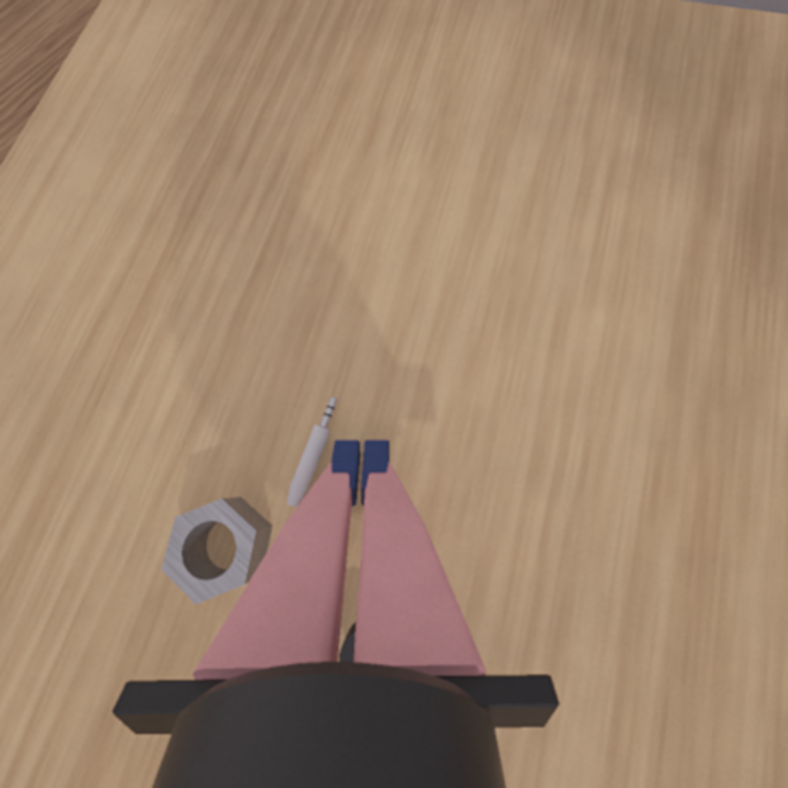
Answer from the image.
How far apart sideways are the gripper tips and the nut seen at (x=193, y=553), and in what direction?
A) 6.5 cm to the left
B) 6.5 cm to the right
A
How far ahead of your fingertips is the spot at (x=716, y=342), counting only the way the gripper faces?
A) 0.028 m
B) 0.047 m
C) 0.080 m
A
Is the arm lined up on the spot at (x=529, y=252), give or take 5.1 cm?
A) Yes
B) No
B
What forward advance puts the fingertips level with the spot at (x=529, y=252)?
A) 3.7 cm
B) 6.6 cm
B
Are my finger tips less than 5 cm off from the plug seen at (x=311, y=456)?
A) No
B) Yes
B
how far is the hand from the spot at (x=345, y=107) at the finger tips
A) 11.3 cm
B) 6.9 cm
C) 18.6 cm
C
